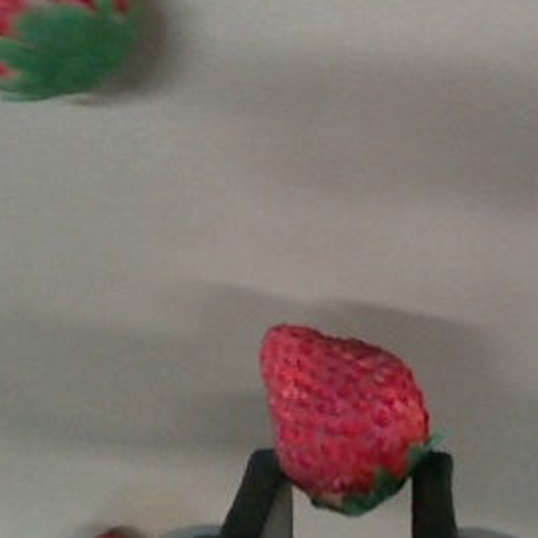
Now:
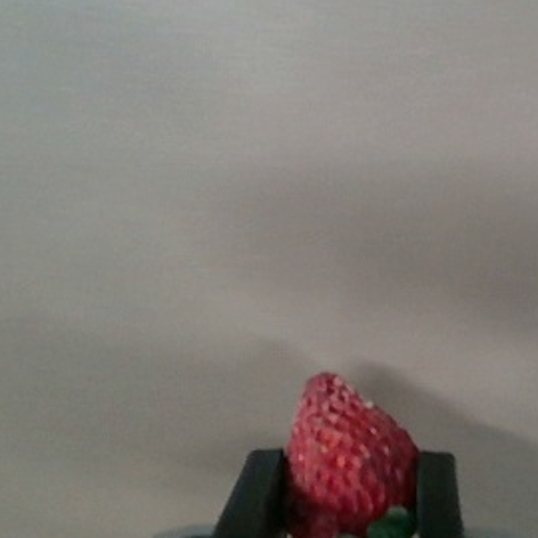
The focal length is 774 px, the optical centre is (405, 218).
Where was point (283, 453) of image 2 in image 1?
moved
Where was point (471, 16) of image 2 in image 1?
out of view
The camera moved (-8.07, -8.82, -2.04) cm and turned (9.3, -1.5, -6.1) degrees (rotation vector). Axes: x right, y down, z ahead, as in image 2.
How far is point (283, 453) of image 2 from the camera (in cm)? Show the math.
In image 1: it moved, so can't triangulate
Depth: about 16.3 cm
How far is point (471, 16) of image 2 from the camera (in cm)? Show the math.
In image 1: out of view, so can't triangulate
Depth: about 16.6 cm
